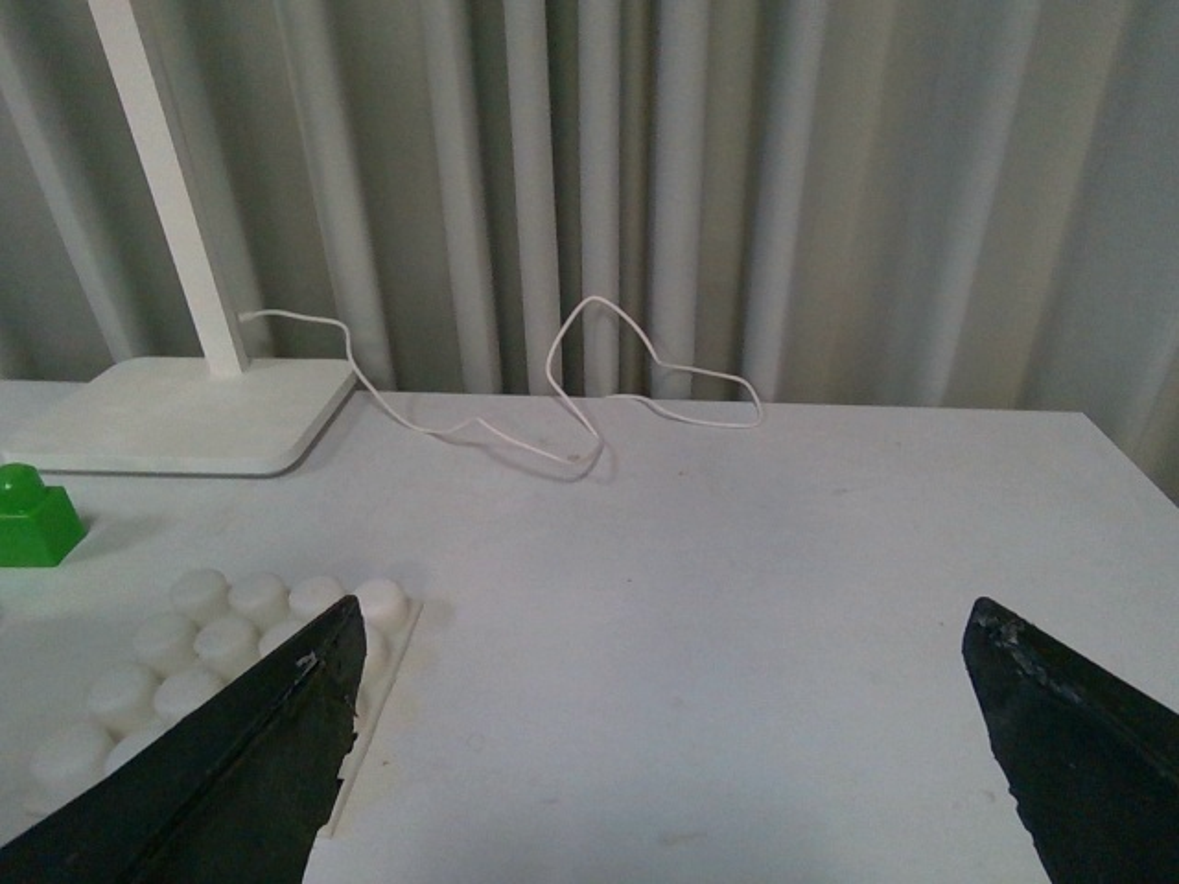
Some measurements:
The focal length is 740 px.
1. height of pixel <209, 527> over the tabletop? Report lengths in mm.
0 mm
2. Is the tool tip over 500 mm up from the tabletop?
no
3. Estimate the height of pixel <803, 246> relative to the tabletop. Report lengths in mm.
117 mm
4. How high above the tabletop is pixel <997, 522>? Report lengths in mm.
0 mm
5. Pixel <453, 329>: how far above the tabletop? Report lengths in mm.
33 mm
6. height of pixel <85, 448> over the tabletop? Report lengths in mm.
16 mm
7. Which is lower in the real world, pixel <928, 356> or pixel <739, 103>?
pixel <928, 356>
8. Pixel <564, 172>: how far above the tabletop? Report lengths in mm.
167 mm
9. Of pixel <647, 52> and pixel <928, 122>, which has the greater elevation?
pixel <647, 52>
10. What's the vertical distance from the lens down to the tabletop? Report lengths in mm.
274 mm
